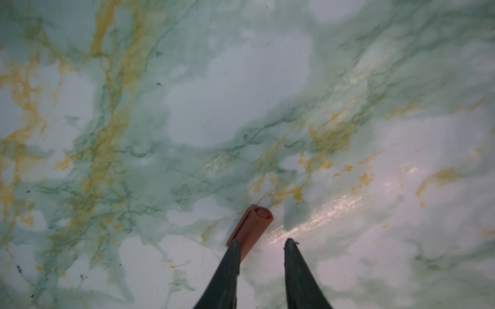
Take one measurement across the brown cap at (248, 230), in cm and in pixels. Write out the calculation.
True size: about 1.4 cm
Edge pixels: (238, 223), (259, 238)
Apparent size = sqrt((259 - 238)^2 + (238 - 223)^2) = 26 px
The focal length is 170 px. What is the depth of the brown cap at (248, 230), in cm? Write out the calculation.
Distance from the camera = focal length * true size / apparent size = 170 * 1.4 / 26 = 9.2 cm
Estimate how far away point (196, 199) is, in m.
0.106
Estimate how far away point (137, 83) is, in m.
0.092
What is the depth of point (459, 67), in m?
0.075
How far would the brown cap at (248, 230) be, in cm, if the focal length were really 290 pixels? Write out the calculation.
Distance from the camera = focal length * true size / apparent size = 290 * 1.4 / 26 = 15.6 cm
